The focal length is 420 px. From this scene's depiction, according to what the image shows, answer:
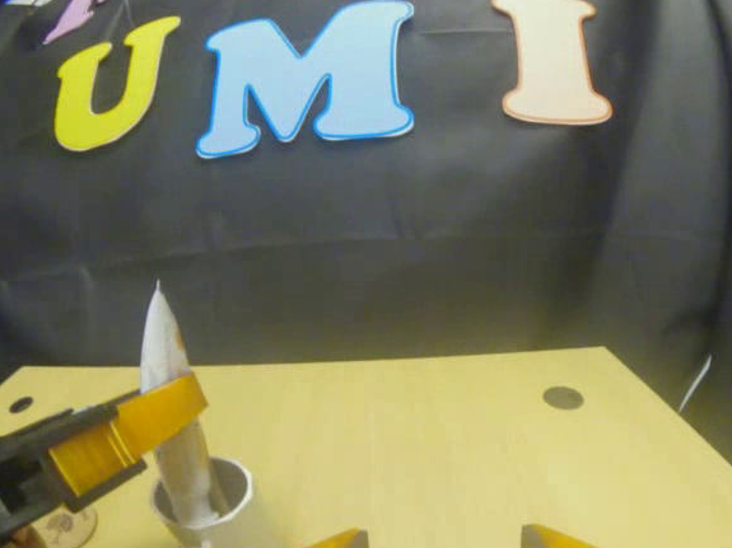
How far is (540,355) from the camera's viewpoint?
0.62m

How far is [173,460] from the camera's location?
20.2cm

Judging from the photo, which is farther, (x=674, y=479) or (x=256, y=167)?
(x=256, y=167)

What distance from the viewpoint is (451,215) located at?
0.63 meters

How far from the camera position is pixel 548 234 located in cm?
61.6

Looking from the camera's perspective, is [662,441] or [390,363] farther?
[390,363]

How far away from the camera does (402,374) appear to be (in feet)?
1.95

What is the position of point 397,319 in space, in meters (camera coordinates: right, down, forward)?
(0.052, 0.085, 0.670)

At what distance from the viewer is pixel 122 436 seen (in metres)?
0.16

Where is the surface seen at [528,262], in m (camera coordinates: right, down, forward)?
(0.261, -0.027, 0.629)

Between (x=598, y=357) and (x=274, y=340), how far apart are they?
56.2 cm

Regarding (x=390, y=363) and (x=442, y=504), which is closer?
(x=442, y=504)

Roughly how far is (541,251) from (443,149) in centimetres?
24.4

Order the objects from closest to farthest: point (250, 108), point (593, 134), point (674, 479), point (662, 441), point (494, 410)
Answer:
point (674, 479)
point (662, 441)
point (494, 410)
point (593, 134)
point (250, 108)

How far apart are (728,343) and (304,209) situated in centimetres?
80.7

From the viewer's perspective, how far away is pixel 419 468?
1.220ft

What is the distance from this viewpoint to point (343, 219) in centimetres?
64.8

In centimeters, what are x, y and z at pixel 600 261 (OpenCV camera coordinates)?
(39.0, -3.8, 61.2)

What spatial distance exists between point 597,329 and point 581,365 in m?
0.11

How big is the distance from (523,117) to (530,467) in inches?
22.32

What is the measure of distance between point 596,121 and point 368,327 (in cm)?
54.8

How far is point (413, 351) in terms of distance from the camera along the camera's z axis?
679 millimetres

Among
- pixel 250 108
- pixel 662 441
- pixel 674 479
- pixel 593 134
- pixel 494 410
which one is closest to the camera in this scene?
pixel 674 479
